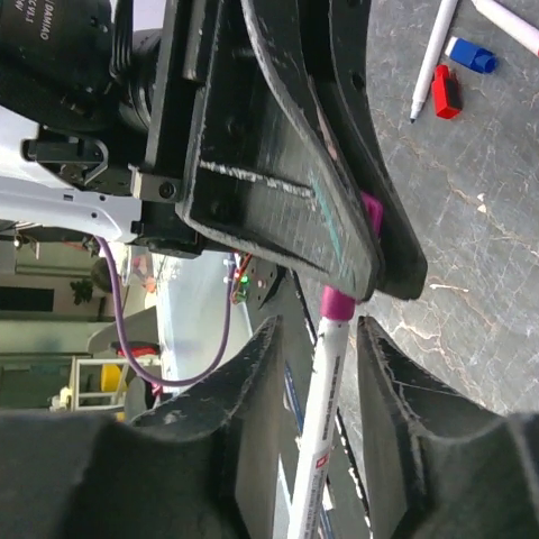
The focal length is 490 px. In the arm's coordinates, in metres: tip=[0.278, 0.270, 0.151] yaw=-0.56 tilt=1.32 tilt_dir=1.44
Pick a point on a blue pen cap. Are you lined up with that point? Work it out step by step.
Blue pen cap: at (463, 51)
Where the gripper would land if lowered straight down: (334, 326)
Error right in the image ≈ -0.052 m, after correcting for the viewing angle (in raw pixels, the point is right of the landing spot)
Error up in the image ≈ 0.173 m
Image right, in the arm's axes = (cos(yaw), sin(yaw)) = (cos(-0.56), sin(-0.56)) = (0.847, -0.531)
Image up, in the arm's axes = (-sin(yaw), cos(yaw)) = (0.531, 0.847)
Move = error right × image right + error up × image up = -0.052 × (0.847, -0.531) + 0.173 × (0.531, 0.847) = (0.048, 0.174) m
New position = tip + move = (0.278, 0.270) + (0.048, 0.174) = (0.326, 0.444) m
Length of the move = √(0.048² + 0.174²) = 0.180 m
Lined up (within 0.02 m)? 0.180 ≥ 0.02, so no
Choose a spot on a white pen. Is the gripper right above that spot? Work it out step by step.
White pen: at (442, 27)
Where the gripper would land if lowered straight down: (334, 326)
Error right in the image ≈ -0.072 m, after correcting for the viewing angle (in raw pixels, the point is right of the landing spot)
Error up in the image ≈ 0.205 m
Image right, in the arm's axes = (cos(yaw), sin(yaw)) = (cos(-0.56), sin(-0.56)) = (0.847, -0.531)
Image up, in the arm's axes = (-sin(yaw), cos(yaw)) = (0.531, 0.847)
Move = error right × image right + error up × image up = -0.072 × (0.847, -0.531) + 0.205 × (0.531, 0.847) = (0.048, 0.212) m
New position = tip + move = (0.278, 0.270) + (0.048, 0.212) = (0.326, 0.482) m
Length of the move = √(0.048² + 0.212²) = 0.217 m
Lined up (within 0.02 m)? 0.217 ≥ 0.02, so no
